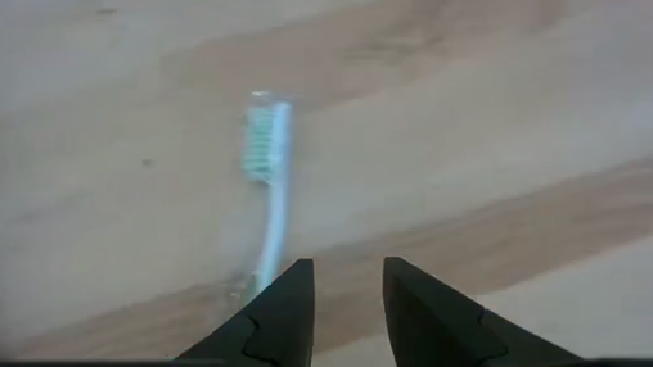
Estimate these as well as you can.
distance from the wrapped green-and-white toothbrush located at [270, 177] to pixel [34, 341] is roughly 10.1 cm
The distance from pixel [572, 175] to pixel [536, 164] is 1.4 cm.
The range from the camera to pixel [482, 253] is 15.3 cm.
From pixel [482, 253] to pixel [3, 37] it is 21.5 cm.
